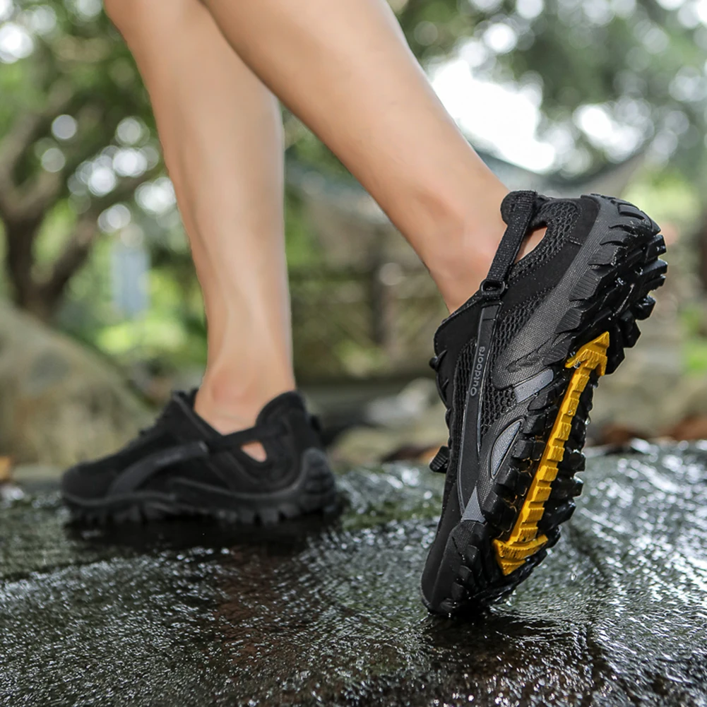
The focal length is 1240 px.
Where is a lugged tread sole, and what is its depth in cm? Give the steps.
Pixel: (578, 328)
Endpoints: (471, 609), (649, 218)
Apparent size = √((649 - 471)² + (609 - 218)²) = 430 px
Real size ≈ 25.1 cm
Depth = focal length · real size / apparent size = 1240 · 25.1 / 430 = 72.4 cm
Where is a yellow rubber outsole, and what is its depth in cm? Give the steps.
Pixel: (551, 459)
Endpoints: (506, 573), (606, 331)
Apparent size = √((606 - 506)² + (573 - 331)²) = 262 px
Real size ≈ 15.3 cm
Depth = focal length · real size / apparent size = 1240 · 15.3 / 262 = 72.4 cm
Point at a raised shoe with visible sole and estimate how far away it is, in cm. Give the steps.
Pixel: (530, 387)
Endpoints: (450, 613), (595, 194)
Apparent size = √((595 - 450)² + (613 - 194)²) = 443 px
Real size ≈ 26.2 cm
Depth = focal length · real size / apparent size = 1240 · 26.2 / 443 = 73.3 cm
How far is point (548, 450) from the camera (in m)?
0.721
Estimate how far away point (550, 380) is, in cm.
72.2
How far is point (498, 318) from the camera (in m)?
0.749
